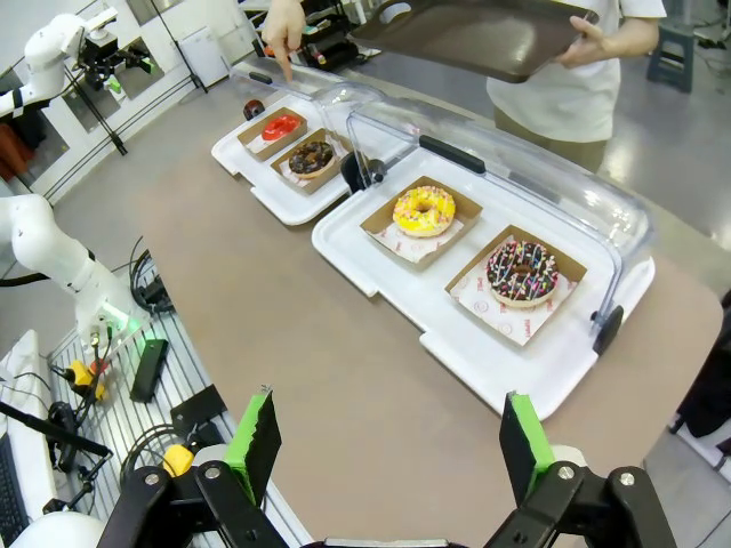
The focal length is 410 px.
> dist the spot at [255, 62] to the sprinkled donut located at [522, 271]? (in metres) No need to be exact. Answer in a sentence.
The straight-line distance between the spot at [255, 62] and the sprinkled donut located at [522, 271] is 0.69 metres.
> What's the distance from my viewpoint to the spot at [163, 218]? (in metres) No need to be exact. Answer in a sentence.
Along the camera's viewing axis, the spot at [163, 218] is 0.88 metres out.
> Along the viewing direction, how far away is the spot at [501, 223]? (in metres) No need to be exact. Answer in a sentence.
The distance from the camera to the spot at [501, 223] is 0.59 metres.
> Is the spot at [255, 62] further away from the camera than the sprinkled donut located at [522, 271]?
Yes
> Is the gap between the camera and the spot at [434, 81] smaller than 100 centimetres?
No
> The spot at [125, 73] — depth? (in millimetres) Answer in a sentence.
The camera is separated from the spot at [125, 73] by 3172 millimetres.
